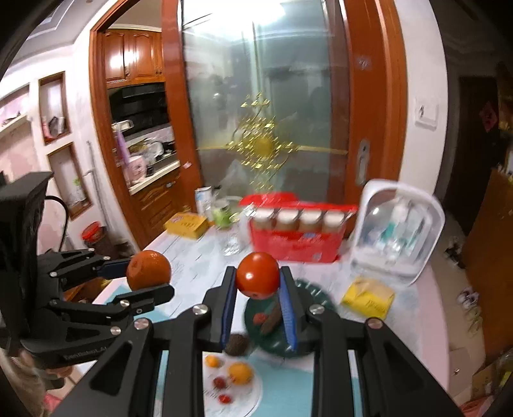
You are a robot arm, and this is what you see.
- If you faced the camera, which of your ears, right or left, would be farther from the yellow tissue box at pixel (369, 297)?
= right
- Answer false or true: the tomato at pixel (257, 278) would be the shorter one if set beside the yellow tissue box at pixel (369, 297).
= true
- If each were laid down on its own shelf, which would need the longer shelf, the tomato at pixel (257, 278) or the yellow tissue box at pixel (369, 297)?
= the yellow tissue box
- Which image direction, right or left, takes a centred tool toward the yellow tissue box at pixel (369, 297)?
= right
